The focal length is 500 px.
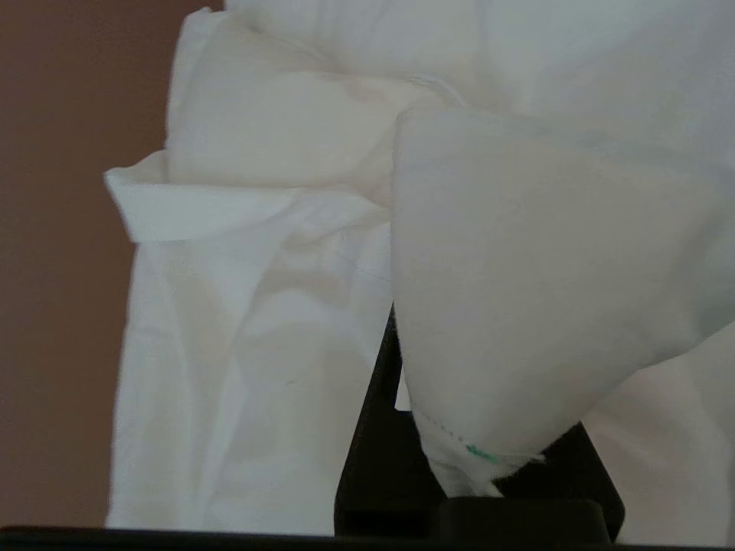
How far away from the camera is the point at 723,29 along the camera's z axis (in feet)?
0.64

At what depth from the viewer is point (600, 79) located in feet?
0.75

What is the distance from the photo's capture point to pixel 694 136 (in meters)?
0.19

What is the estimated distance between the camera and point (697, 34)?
0.663ft

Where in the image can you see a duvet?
(541,268)

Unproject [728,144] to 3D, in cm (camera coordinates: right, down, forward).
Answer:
(13.6, -5.0, 17.9)

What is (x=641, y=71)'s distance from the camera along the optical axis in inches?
8.51

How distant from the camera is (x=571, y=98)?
236mm

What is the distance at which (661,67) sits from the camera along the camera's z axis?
0.21 m

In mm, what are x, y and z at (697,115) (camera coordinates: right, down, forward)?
(132, -64, 192)

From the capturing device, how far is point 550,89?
0.24 m
